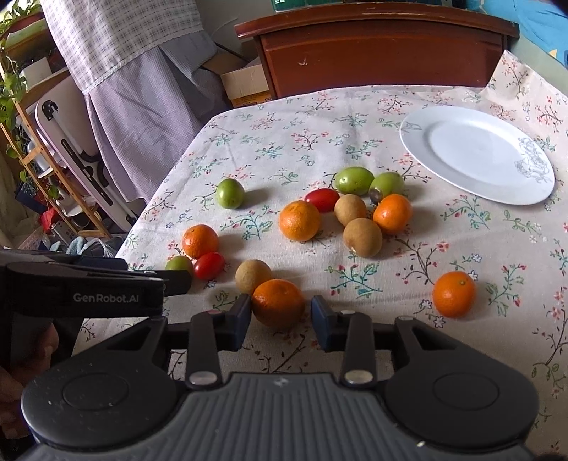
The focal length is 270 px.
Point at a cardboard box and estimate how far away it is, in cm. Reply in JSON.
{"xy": [245, 83], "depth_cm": 53.2}
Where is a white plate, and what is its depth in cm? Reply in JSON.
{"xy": [476, 151], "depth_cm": 23.2}
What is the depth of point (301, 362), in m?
0.149
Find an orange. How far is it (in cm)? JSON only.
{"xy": [279, 304], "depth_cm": 14.4}
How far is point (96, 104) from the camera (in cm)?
47.1
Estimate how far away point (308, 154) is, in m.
0.303
